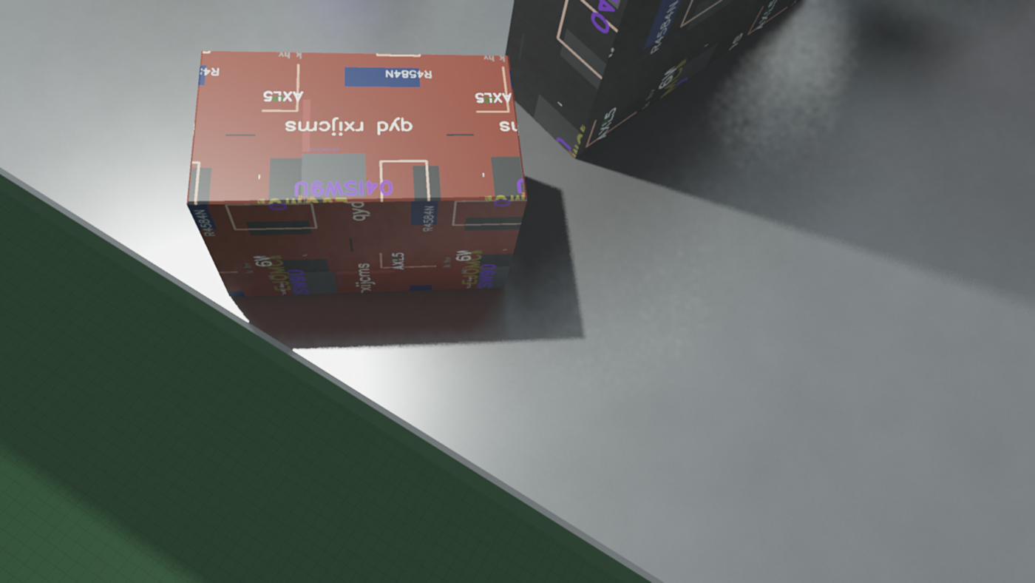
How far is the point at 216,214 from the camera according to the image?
0.260 metres

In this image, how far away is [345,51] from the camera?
38.3 centimetres

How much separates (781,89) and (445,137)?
221mm

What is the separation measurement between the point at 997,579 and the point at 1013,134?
0.801 ft

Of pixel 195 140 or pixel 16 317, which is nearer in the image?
pixel 195 140

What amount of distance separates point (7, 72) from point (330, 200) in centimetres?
20.4

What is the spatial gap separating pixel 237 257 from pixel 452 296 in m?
0.089

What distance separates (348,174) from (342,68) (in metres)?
0.048

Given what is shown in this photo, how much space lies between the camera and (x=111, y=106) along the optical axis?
0.350 meters

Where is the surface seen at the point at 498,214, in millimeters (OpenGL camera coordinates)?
(-7, 28, -279)

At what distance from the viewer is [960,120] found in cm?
41.8

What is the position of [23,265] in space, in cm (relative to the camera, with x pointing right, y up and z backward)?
(-80.9, 4.2, -125.1)

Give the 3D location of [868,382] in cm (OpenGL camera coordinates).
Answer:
(15.5, -4.0, -33.9)

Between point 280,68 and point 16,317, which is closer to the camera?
point 280,68

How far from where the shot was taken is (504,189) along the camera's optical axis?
27.2 centimetres

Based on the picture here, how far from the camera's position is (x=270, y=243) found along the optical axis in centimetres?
28.1

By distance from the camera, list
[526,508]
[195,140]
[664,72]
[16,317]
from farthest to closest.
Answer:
[16,317] → [664,72] → [526,508] → [195,140]

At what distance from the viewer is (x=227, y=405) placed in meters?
1.195

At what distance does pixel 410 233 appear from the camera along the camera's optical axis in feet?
0.935

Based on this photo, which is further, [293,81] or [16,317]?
[16,317]

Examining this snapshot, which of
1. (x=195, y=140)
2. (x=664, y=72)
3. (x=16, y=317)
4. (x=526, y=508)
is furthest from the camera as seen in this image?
(x=16, y=317)

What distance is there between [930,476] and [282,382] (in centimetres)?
105.8

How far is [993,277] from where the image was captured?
37.4cm
